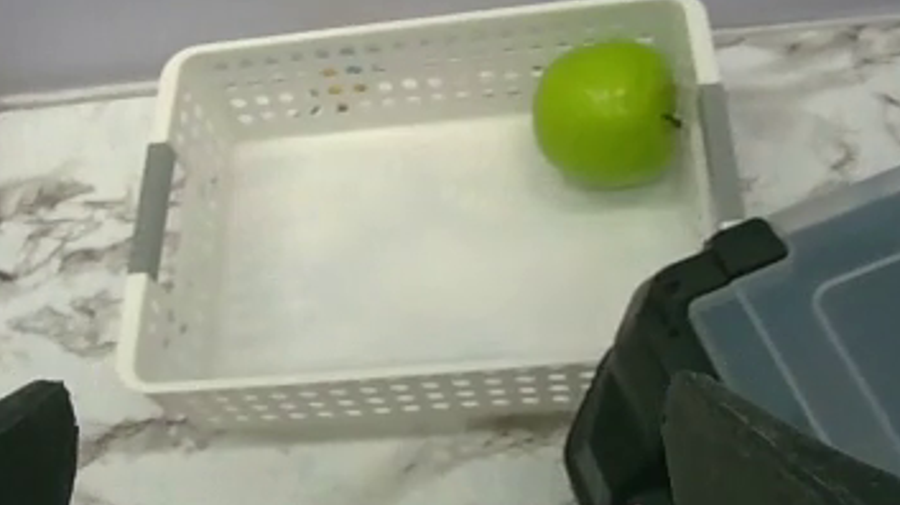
Question: Does dragging the green apple located at x=608, y=98 leftward take it away from the middle of the image?
Answer: no

Question: Would a small pan to the right move the green apple located at x=608, y=98 closer to the edge of the picture?
Answer: no

